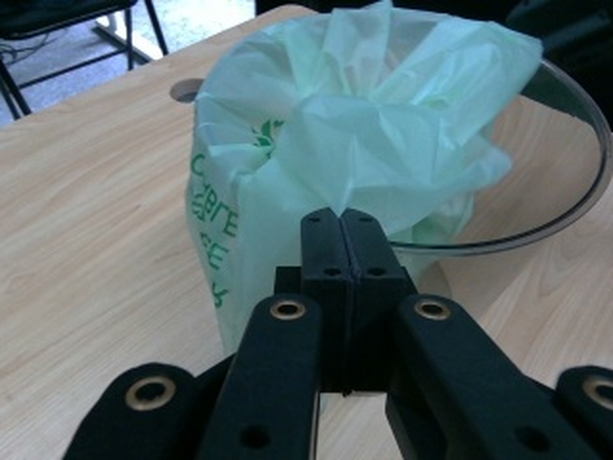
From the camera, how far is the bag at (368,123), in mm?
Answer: 142
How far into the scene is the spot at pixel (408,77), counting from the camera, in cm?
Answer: 17.7
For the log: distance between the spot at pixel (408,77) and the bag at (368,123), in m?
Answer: 0.050
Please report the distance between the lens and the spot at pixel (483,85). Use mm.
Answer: 166
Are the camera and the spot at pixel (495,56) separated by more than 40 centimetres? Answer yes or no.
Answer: No.
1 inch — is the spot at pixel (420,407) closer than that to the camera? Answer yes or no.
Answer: No.
